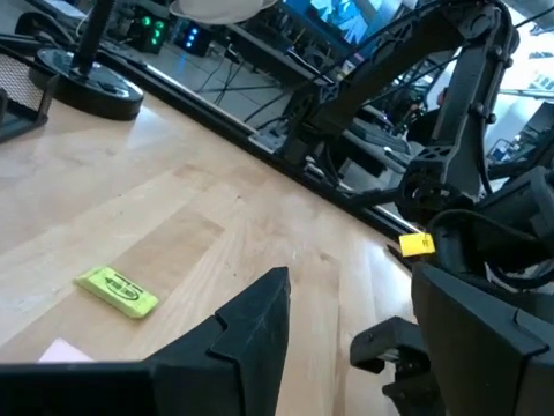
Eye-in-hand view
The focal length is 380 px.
The real width of the small yellow eraser @ (104, 282) is roughly 2 cm.
Taking its longest dimension, the small yellow eraser @ (104, 282) measures about 5 cm.
The small yellow eraser @ (104, 282) lies at roughly 24 cm from the camera.
